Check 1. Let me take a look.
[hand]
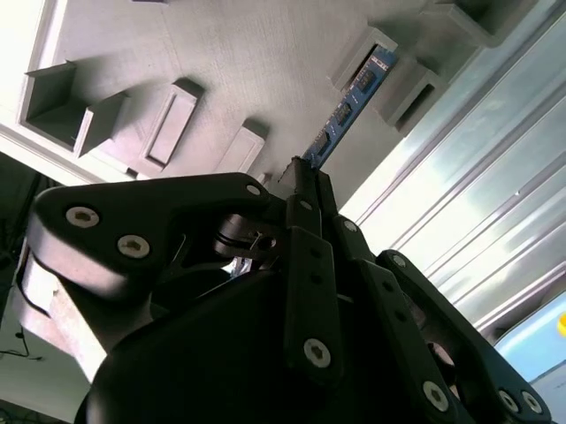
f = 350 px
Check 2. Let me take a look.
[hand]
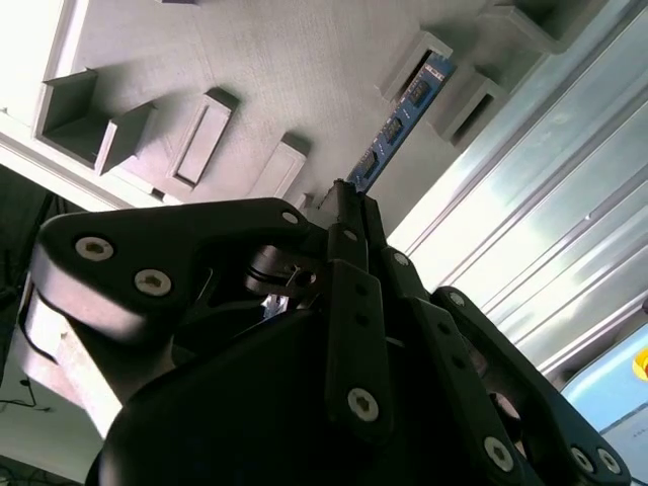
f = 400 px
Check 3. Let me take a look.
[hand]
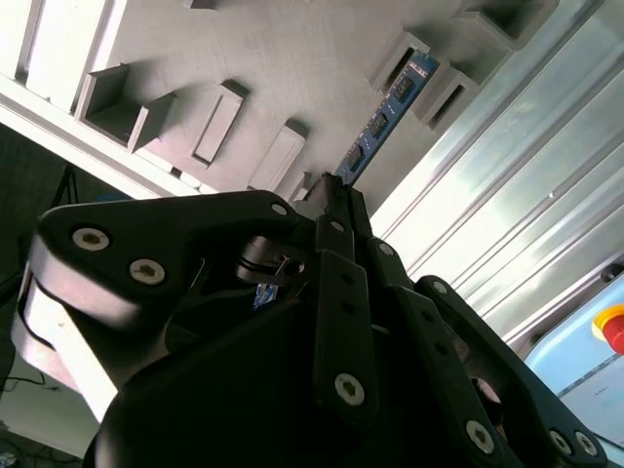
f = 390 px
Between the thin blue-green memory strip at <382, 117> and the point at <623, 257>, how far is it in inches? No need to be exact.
10
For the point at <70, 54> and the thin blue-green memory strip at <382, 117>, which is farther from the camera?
point at <70, 54>
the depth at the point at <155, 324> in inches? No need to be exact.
3
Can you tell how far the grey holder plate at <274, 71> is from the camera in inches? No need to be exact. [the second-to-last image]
8
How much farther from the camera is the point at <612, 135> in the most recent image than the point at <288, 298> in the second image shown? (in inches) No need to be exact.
6
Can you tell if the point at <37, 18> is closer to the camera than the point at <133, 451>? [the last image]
No.
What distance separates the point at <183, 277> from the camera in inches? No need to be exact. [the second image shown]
3
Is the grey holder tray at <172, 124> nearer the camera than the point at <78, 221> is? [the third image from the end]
No.
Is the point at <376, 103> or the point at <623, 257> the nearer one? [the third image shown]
point at <376, 103>
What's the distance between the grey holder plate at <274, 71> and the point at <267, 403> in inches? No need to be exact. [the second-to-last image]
7
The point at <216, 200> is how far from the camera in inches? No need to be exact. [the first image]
4
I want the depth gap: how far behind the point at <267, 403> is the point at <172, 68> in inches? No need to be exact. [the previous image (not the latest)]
6
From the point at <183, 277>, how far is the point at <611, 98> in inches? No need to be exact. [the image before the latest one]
10
